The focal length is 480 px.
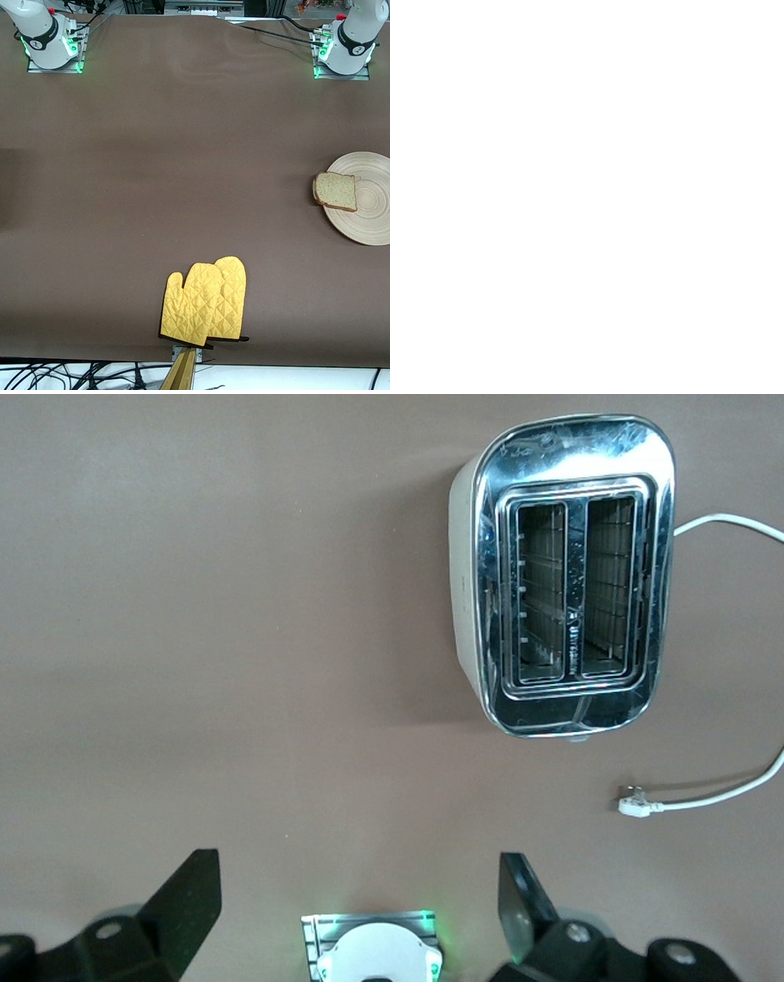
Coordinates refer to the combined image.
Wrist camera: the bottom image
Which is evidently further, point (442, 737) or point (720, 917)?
point (720, 917)

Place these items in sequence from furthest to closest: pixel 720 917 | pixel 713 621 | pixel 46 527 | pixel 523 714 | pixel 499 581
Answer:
pixel 720 917 > pixel 713 621 > pixel 46 527 > pixel 523 714 > pixel 499 581

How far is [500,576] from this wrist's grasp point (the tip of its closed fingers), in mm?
266

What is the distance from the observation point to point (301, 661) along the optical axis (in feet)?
1.854

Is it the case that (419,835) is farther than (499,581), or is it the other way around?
(419,835)

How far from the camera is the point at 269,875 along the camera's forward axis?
0.667 metres

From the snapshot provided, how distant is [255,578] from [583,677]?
36.3 cm

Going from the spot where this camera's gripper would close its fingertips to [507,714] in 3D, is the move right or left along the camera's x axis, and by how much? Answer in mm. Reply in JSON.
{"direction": "right", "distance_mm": 107}

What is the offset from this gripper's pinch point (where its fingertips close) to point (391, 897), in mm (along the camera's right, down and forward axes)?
(5, 239, 518)

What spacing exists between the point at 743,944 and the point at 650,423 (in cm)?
78.2

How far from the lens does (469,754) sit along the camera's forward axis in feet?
1.995

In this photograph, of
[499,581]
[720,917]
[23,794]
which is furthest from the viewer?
[720,917]

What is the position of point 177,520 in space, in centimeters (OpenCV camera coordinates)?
(-23.8, -18.4, 51.2)

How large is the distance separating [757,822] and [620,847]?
0.622 feet

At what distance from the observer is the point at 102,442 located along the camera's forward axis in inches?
19.17

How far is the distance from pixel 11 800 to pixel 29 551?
0.333m

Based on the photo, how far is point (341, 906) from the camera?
2.256 ft

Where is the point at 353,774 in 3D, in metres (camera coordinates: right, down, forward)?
(-0.054, 0.109, 0.615)

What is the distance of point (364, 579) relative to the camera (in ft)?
1.755

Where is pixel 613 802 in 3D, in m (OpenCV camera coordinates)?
(0.294, 0.152, 0.635)

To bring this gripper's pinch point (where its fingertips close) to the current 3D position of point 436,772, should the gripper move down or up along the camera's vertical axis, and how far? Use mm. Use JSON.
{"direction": "down", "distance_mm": 46}

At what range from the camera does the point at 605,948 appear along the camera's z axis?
0.326 ft

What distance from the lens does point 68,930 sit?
692 millimetres

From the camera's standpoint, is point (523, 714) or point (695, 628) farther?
point (695, 628)

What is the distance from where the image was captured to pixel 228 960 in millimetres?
719

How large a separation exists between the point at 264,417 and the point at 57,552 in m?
0.274

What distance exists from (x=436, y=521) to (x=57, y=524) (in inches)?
16.25
